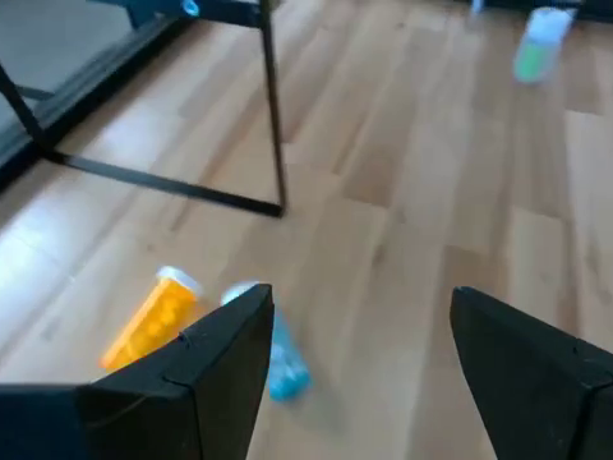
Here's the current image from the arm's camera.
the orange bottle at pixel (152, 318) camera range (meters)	0.23
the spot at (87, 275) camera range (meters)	0.27
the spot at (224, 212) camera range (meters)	0.30
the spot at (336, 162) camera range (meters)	0.33
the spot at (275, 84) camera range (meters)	0.21
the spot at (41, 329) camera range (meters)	0.24
